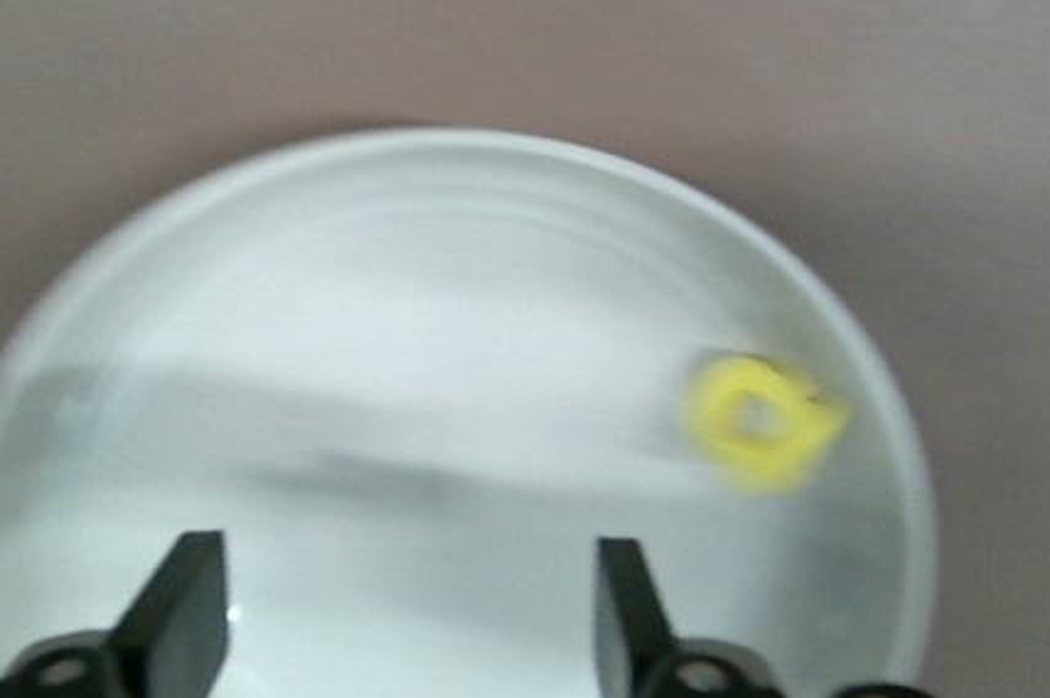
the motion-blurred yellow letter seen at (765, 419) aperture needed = 0.033 m
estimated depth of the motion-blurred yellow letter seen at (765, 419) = 0.202 m
